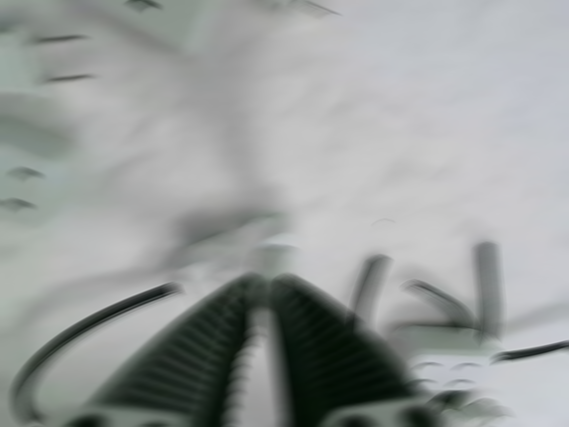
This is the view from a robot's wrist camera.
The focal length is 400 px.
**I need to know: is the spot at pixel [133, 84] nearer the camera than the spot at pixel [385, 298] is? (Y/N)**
Y

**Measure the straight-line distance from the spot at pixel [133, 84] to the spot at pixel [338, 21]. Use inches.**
About 3.3 in.

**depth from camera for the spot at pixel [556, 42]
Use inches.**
About 7.2 in.

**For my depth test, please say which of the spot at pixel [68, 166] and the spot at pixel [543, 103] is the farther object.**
The spot at pixel [543, 103], it's more distant.

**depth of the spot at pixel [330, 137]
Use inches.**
Somewhere near 7.0 in.

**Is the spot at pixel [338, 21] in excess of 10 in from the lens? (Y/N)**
N

